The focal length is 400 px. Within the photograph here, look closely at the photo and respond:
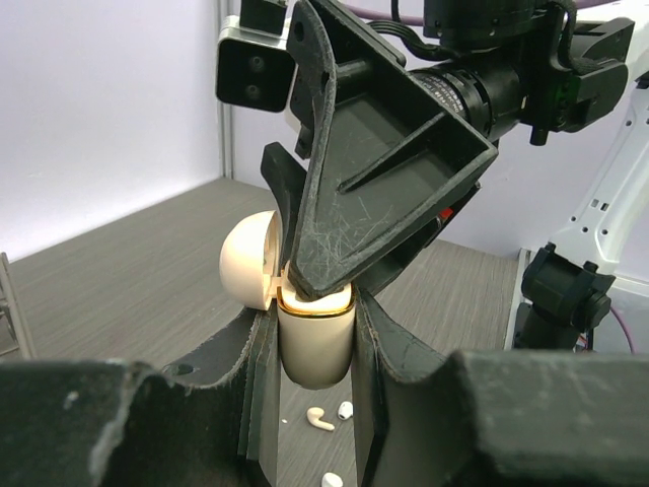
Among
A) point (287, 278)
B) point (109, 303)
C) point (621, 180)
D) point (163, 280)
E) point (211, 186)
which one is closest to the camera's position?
point (287, 278)

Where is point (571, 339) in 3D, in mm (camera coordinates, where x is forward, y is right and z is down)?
(476, 297, 113)

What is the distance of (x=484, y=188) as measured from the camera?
0.760 m

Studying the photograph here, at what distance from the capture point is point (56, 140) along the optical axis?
2.115ft

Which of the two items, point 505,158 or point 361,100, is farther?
point 505,158

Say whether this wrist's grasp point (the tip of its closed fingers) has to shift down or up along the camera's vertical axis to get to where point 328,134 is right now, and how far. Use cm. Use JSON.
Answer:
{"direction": "up", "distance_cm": 5.6}

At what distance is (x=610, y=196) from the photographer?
0.413 metres

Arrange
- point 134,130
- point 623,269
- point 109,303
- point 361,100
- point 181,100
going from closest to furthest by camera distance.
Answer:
1. point 361,100
2. point 109,303
3. point 623,269
4. point 134,130
5. point 181,100

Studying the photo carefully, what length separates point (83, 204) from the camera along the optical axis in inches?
28.34

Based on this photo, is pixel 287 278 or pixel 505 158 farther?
pixel 505 158

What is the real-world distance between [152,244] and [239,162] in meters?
0.391

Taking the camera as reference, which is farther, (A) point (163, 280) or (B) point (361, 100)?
(A) point (163, 280)

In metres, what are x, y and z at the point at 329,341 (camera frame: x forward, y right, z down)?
(0.106, 0.001, 0.025)

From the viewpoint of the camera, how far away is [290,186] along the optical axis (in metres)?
0.189

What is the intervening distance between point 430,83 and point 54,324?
529 mm

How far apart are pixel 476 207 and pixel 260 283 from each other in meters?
0.756

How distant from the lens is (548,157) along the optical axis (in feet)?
2.269

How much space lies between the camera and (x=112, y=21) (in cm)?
66.8

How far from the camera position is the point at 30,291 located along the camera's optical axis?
54.8 cm

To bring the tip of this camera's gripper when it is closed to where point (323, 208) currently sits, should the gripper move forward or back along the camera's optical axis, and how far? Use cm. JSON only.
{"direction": "back", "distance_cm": 2.6}

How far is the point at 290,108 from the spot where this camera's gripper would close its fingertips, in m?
0.110

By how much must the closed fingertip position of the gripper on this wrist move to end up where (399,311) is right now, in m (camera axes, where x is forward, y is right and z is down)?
(0.429, 0.110, 0.078)

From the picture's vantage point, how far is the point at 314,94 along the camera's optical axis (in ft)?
0.500

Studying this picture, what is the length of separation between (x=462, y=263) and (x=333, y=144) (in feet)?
2.100

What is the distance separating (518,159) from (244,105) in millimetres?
626

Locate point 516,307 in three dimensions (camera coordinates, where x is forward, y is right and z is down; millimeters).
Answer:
(613, 296, 96)

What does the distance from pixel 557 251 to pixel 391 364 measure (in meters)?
0.454
